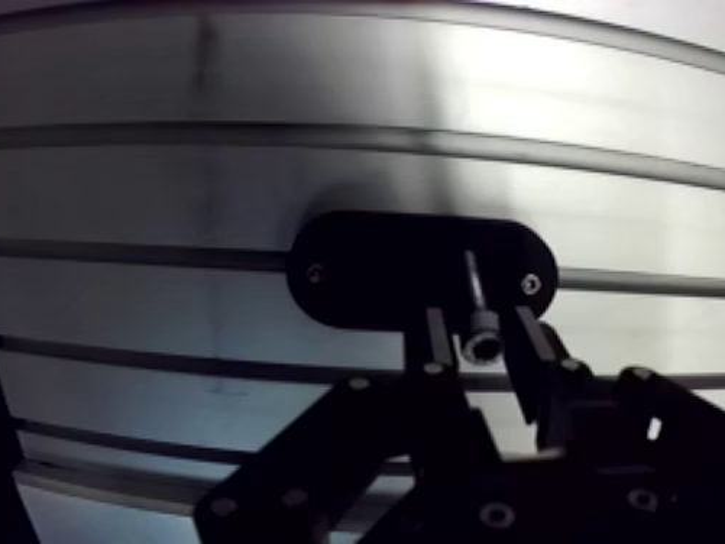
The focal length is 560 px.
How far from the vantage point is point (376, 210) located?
20.9 cm

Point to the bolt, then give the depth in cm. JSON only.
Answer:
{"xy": [475, 297], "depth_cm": 18.2}

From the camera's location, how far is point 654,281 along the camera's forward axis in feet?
0.729

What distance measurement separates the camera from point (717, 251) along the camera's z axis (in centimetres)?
21.2

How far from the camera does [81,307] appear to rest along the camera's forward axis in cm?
22.5

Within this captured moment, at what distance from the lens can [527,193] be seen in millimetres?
206

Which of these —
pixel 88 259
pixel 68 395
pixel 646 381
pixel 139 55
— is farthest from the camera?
pixel 68 395

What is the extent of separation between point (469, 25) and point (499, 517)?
167mm

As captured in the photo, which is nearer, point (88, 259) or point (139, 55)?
point (139, 55)

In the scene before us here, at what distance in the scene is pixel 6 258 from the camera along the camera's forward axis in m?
0.218

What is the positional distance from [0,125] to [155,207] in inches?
3.30

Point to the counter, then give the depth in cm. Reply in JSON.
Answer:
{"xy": [204, 88], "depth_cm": 19.3}

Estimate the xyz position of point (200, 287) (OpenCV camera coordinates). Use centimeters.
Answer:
(-6.6, 0.6, 22.1)

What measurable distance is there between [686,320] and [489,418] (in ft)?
0.338

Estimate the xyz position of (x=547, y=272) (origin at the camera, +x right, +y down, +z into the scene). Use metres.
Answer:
(0.071, 0.000, 0.206)

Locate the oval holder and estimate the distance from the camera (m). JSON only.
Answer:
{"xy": [362, 268], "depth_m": 0.204}

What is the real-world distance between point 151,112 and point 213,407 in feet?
0.430

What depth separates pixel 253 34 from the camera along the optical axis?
18.6 centimetres

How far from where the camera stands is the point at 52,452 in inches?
10.04

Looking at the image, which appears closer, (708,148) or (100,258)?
(708,148)
